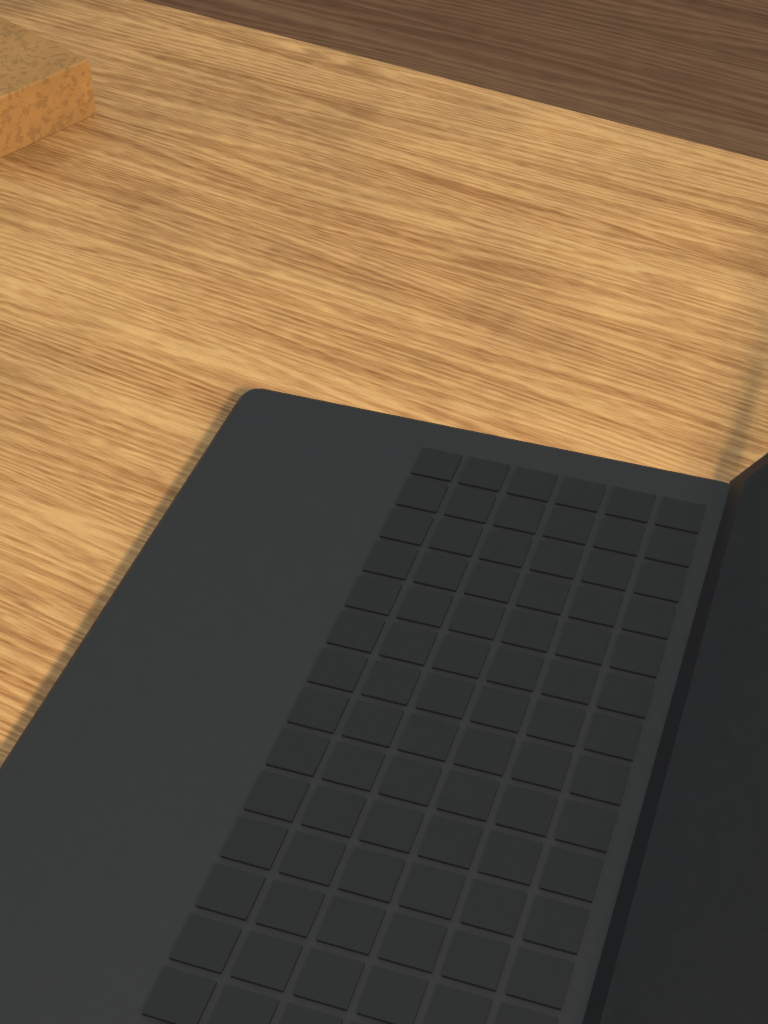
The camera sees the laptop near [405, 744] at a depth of fifty-five centimetres.
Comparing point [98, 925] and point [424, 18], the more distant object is point [424, 18].
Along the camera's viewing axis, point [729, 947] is forty-three centimetres out.
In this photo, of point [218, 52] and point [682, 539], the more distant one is point [218, 52].
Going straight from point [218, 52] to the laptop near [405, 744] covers fifty-two centimetres.
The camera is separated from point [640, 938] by forty-seven centimetres.
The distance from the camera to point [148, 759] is fifty-four centimetres.
